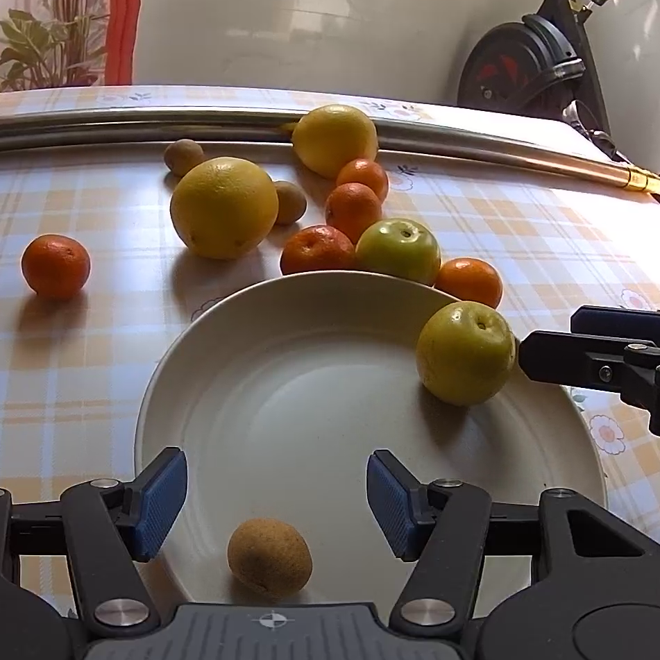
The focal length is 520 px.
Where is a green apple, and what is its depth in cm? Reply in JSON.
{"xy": [401, 248], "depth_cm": 26.2}
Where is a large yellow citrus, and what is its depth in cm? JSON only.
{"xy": [223, 207], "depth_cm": 25.7}
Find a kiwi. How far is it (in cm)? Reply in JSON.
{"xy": [266, 552], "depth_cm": 15.2}
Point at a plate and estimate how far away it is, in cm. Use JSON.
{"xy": [277, 392], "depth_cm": 22.9}
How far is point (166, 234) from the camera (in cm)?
30.1
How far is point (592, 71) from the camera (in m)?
0.933
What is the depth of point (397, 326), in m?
0.257
